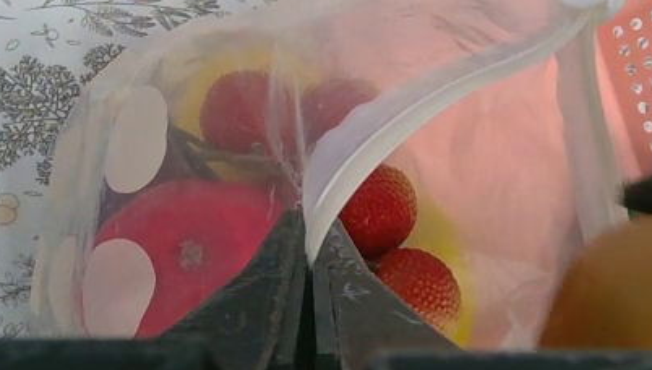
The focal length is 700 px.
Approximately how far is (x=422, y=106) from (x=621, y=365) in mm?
110

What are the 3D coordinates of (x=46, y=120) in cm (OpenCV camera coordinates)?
(-13.7, -3.2, 33.8)

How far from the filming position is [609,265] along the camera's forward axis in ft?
0.392

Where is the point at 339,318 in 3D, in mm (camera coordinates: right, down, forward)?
(2, 17, 89)

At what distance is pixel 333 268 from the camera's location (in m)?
0.109

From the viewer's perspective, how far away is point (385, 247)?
0.850ft

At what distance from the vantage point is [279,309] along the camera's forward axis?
9.2cm

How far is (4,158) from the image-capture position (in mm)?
327

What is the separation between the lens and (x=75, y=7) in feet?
1.159

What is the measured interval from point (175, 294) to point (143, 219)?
2.5cm

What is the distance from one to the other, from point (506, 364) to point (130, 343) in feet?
0.060

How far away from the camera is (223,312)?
0.297 ft

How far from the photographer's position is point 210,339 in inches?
3.21

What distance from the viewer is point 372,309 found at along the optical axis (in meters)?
0.093

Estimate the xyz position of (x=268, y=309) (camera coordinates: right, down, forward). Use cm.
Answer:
(-0.8, 1.6, 9.2)
